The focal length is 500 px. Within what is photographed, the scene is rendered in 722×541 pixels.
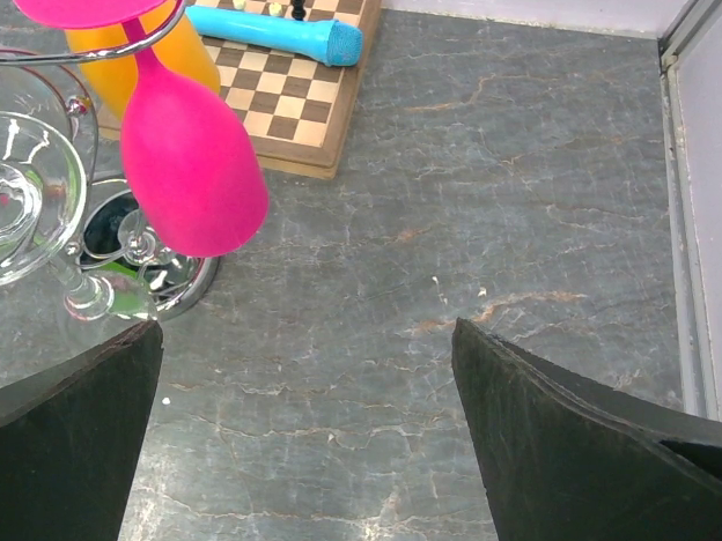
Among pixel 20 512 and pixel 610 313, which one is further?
pixel 610 313

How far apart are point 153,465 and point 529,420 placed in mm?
422

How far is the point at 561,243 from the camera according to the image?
0.540 meters

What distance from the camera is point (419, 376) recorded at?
47.6 cm

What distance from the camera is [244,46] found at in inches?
23.62

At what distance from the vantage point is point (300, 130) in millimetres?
554

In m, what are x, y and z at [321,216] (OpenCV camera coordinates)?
(-0.044, -0.058, 0.540)

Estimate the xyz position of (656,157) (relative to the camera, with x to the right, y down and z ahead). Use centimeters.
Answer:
(32.6, -12.5, 58.9)

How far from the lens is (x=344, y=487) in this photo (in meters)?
0.433

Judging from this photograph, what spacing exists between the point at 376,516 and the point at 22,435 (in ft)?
1.323

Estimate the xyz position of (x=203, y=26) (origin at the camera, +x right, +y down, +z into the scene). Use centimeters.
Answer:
(-19.2, -29.8, 58.9)

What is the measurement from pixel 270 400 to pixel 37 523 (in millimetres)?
392

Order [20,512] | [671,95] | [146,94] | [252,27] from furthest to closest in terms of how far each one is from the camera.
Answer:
[671,95] → [252,27] → [146,94] → [20,512]

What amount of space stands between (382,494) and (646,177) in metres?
0.439

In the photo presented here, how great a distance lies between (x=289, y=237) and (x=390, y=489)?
0.864 ft

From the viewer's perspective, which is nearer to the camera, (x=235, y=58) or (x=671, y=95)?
(x=235, y=58)

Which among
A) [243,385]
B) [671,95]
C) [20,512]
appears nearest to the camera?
[20,512]

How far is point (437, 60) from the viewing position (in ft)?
2.087

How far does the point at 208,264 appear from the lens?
1.629 ft

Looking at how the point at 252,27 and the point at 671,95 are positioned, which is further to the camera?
the point at 671,95

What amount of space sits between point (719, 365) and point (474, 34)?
1.519 feet

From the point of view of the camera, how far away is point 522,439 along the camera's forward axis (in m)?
0.104

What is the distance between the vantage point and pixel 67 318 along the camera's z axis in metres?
0.479
